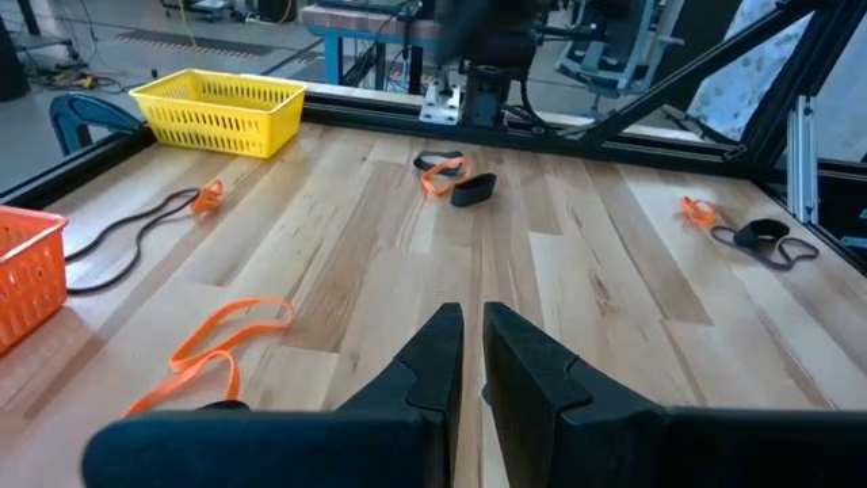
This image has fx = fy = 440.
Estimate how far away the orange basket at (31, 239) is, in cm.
25.7
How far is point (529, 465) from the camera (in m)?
0.071
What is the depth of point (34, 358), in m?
0.240
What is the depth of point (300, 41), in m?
4.573
